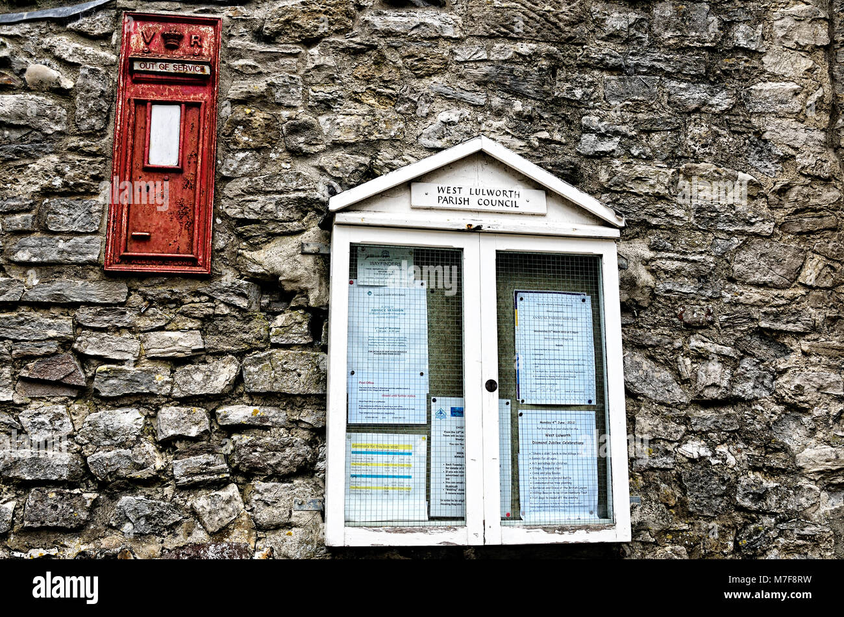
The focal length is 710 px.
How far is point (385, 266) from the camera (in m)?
3.049
